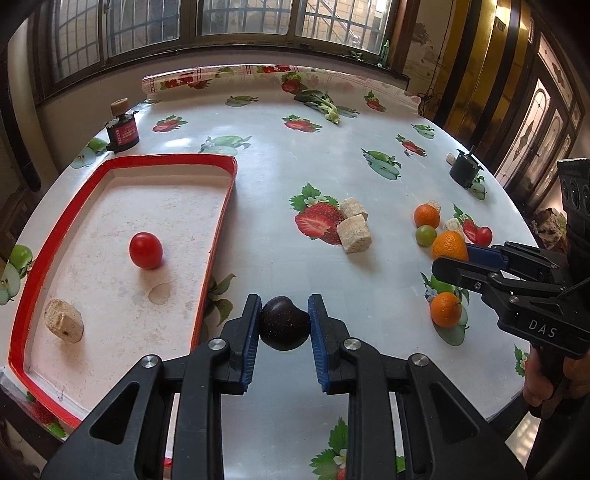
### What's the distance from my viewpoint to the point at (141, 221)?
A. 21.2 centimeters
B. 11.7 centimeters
A.

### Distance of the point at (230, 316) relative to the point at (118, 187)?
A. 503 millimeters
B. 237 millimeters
B.

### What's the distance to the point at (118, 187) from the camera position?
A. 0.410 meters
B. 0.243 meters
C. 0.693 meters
B.

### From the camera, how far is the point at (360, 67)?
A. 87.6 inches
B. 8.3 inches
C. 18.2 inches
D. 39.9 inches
D.

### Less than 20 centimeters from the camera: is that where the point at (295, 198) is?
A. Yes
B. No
B.

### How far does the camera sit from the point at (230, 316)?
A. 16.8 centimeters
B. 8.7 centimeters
A.

